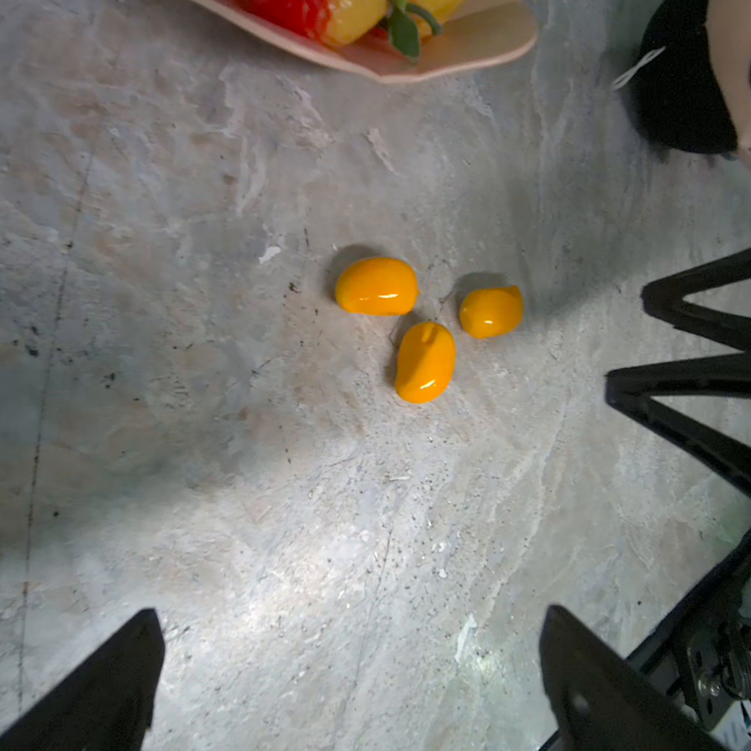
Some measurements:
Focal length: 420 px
Prompt: Which direction, left or right, must x grow across the image so that the small yellow-orange oval fruit at pixel <376, 285> gets a smaller x than the plush doll at pixel <739, 76>?
Options: left | right
Response: right

Prompt: Is it wrong to say the plush doll at pixel <739, 76> isn't to the left of the small yellow-orange oval fruit at pixel <376, 285>?
Options: yes | no
Response: no

Prompt: With image rows numbered from the top starting at zero, is the row number of the plush doll at pixel <739, 76> larger than that of the small yellow-orange oval fruit at pixel <376, 285>?
Options: yes | no
Response: no

